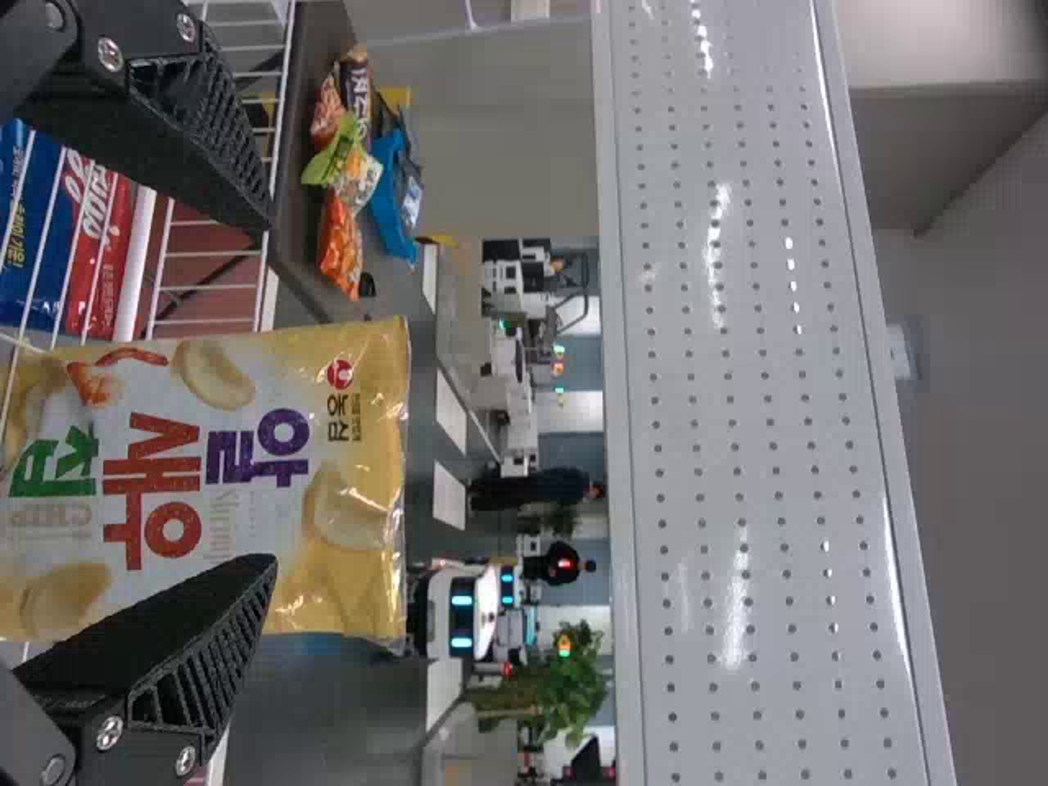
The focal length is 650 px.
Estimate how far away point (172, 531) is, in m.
0.331
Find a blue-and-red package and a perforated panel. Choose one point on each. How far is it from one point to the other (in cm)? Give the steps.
Blue-and-red package: pixel (49, 246), depth ≈ 41.6 cm
Perforated panel: pixel (739, 393), depth ≈ 41.9 cm
Offset across the image ≈ 45.8 cm
Depth offset = 41.9 − 41.6 = 0.3 cm
Distance = √(offset across the image² + depth offset²) = √(45.8² + 0.3²) = 45.8 cm
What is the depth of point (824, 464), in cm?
40.2
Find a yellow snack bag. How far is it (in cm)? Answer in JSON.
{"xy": [246, 467], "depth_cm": 34.2}
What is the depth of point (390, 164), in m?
1.642
